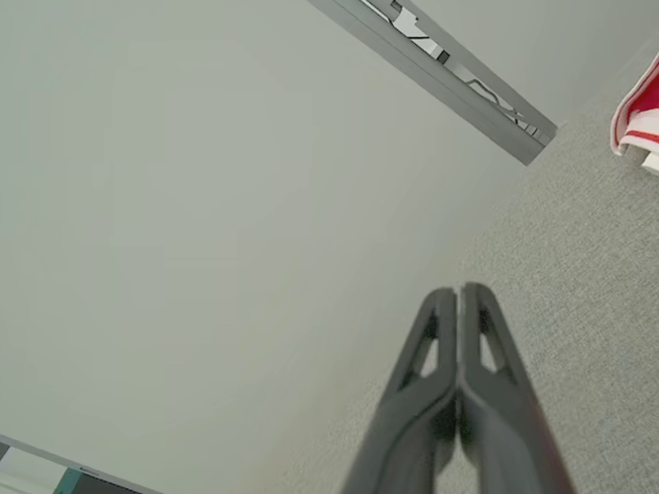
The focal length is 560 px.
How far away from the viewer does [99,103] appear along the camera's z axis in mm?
743

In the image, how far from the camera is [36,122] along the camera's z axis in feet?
2.511

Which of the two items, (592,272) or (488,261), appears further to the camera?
(488,261)

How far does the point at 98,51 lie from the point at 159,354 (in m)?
0.489

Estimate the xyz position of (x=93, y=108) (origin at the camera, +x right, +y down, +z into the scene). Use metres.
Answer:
(-0.287, -0.173, 0.747)

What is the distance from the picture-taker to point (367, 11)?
1.950 feet

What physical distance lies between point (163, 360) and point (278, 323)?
0.209 m

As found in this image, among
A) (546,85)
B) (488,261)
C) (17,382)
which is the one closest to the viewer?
(488,261)

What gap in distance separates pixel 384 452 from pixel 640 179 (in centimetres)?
24.4

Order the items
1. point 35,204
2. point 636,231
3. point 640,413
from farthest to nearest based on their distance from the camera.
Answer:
point 35,204 > point 636,231 > point 640,413

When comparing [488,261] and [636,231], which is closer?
[636,231]

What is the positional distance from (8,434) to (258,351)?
49.1 centimetres

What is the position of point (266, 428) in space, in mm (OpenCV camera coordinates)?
(-105, 319, 1052)

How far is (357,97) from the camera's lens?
69.7 cm

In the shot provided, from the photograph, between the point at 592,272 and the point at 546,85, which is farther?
the point at 546,85

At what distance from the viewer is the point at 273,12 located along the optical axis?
0.654m

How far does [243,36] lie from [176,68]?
9.2 centimetres

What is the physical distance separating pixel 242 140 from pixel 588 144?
1.662 ft

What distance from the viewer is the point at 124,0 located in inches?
25.99

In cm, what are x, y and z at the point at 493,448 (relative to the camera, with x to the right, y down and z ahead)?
(2.0, 2.5, 6.9)

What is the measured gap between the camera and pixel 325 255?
2.733ft

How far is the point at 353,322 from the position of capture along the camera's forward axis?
35.17 inches

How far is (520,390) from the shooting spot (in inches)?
2.96
